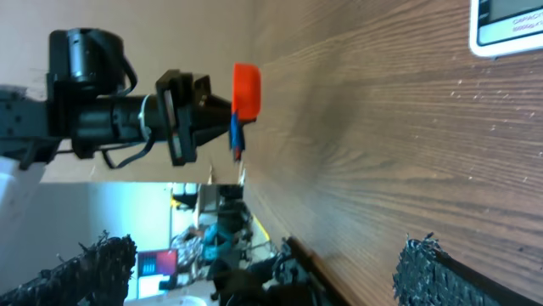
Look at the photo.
### Am I to the right of the small red plastic scoop, meaning I should slide left? Answer yes or no.
yes

### how far do the fingers have to go forward to get to the scale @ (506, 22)
Use millimeters.
roughly 135 millimeters

### How far does the TCP still need to travel forward to reach the level of the small red plastic scoop in millimeters?
roughly 220 millimeters

### Do we move right or left to line up with the scale?
right

